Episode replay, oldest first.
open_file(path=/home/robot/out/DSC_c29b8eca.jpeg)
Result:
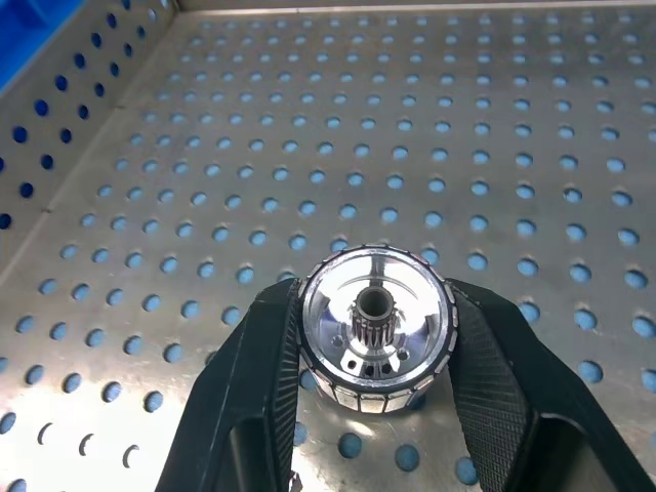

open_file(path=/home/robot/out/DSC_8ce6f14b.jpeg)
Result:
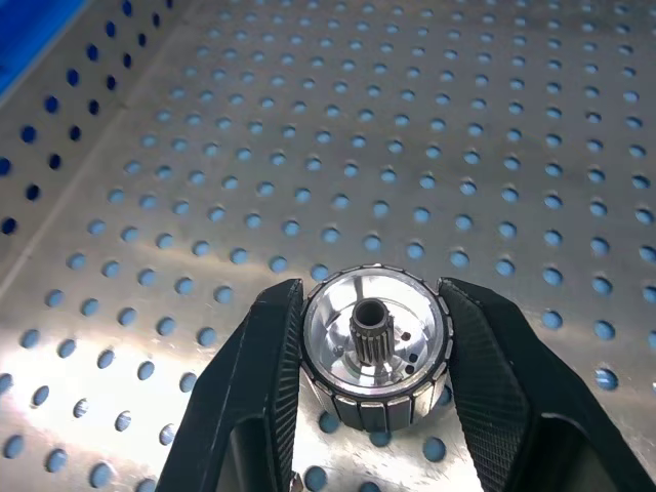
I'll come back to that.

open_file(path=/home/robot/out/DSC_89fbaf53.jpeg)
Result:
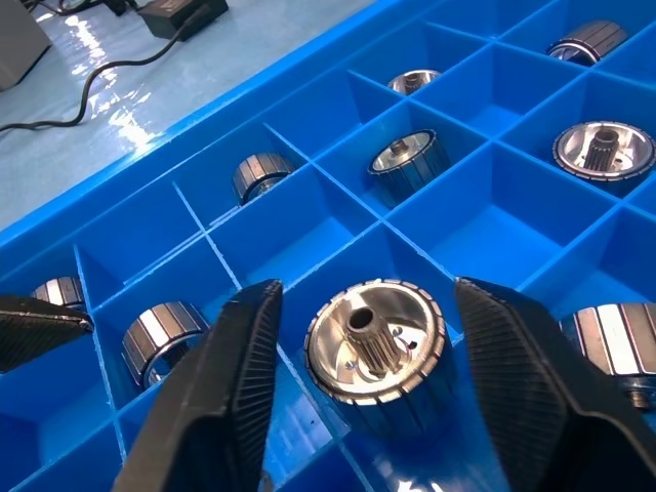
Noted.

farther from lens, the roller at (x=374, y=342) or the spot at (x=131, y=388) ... spot at (x=131, y=388)
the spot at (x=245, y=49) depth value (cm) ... 35.6
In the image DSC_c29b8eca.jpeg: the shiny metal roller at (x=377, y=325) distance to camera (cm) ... 8.6
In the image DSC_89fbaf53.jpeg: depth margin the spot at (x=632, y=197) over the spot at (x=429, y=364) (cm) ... 2.6
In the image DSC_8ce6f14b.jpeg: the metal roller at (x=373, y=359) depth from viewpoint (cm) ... 8.5
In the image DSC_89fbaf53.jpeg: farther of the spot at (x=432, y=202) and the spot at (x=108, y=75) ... spot at (x=108, y=75)
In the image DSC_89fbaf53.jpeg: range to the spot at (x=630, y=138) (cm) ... 14.6
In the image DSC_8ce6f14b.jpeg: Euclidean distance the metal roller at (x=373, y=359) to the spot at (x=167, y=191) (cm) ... 12.4
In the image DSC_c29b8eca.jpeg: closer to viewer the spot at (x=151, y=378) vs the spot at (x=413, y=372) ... spot at (x=413, y=372)
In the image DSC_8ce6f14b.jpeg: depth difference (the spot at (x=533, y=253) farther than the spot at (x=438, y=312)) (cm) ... 5.7
